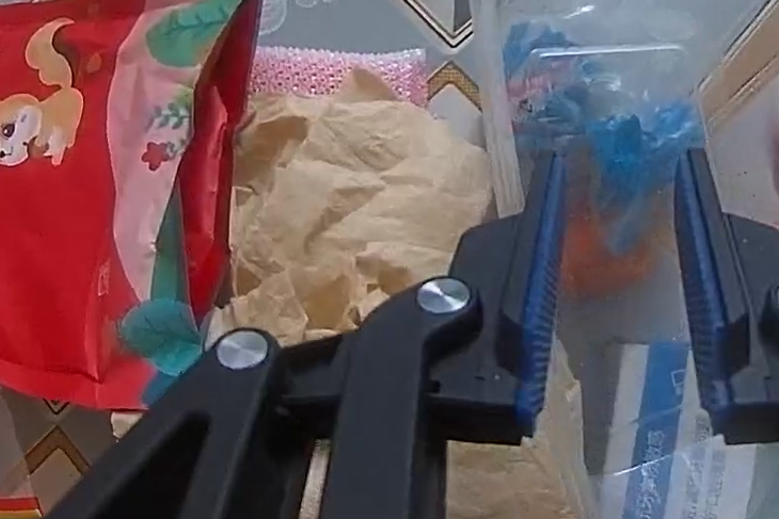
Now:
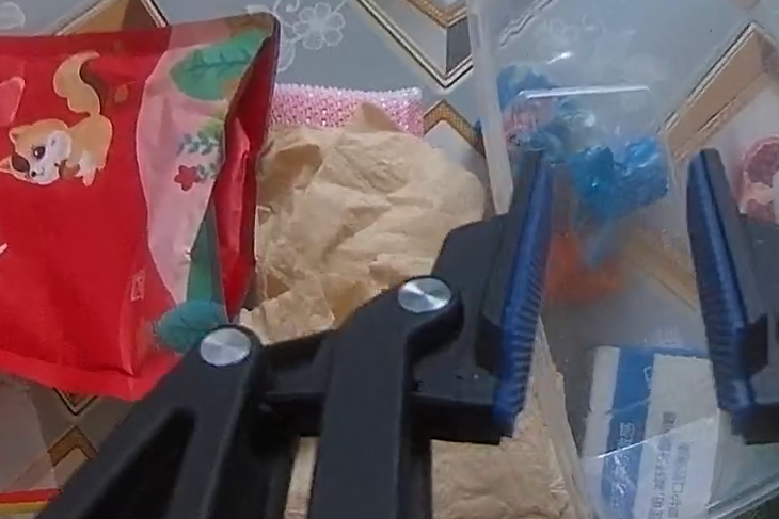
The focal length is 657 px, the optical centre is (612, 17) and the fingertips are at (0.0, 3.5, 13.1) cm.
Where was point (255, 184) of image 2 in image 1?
[232, 161]
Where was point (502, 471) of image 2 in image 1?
[504, 496]
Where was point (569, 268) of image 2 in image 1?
[589, 255]
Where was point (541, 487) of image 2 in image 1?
[549, 514]
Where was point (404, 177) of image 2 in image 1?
[401, 152]
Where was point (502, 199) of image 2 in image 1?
[506, 177]
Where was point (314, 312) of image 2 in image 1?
[284, 313]
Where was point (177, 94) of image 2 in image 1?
[150, 61]
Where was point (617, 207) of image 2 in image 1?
[646, 182]
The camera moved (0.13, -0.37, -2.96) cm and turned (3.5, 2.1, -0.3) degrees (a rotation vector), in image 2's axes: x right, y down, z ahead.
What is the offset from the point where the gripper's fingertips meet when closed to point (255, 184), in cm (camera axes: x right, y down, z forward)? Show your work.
Match in image 1: (232, 161)
Lens distortion: significant, but it mostly cancels in the depth
With the camera's turn undone = (232, 161) rotated by (-3.5, -2.1, 0.3) degrees = (192, 205)
Shift in x = 192 − 255 = -63 px
Pixels from centre = 192 − 612 = -420 px
Depth = (focal length × move right − pixels from centre × move ahead) ÷ shift = (657 × 0.13 − (-420) × (-2.96)) ÷ (-63) = (85.41 − 1243.2) ÷ (-63) = -1157.79 ÷ (-63) = 18.4 cm
Right of the camera ≈ -11.5 cm
Down from the camera ≈ 5.4 cm
From the fingertips = (right, down, depth) − fingertips = (-11.5, 5.4, 18.4) − (0.0, 3.5, 13.1) = (-11.5, 1.9, 5.3) cm
Between the fingers? no
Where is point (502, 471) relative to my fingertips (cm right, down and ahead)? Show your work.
Match in image 1: (504, 496)
Lens distortion: too large to triangulate
Estimated depth ≈ 14.0 cm
Right of the camera ≈ -2.9 cm
Down from the camera ≈ 11.9 cm
From the fingertips = (right, down, depth) − fingertips = (-2.9, 11.9, 14.0) − (0.0, 3.5, 13.1) = (-2.9, 8.4, 0.9) cm
Between the fingers? no
